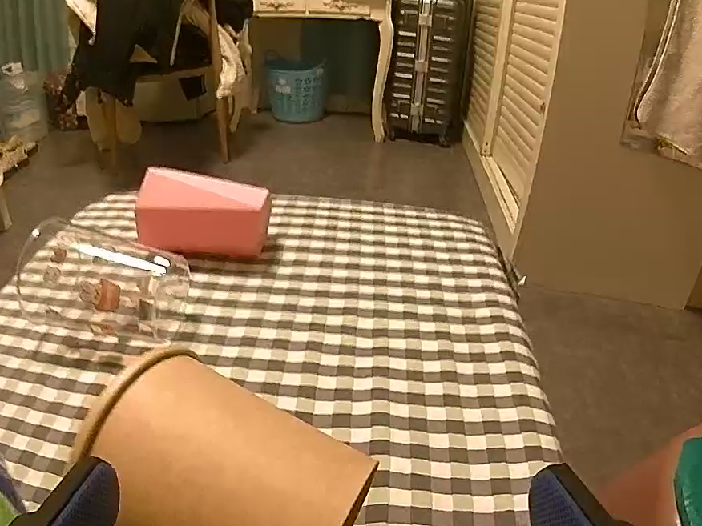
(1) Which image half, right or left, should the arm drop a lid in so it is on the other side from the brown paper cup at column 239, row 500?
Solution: right
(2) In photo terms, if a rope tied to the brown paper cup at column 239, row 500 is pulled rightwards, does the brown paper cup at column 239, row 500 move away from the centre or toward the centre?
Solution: toward the centre
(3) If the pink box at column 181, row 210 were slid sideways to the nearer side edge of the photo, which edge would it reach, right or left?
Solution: left
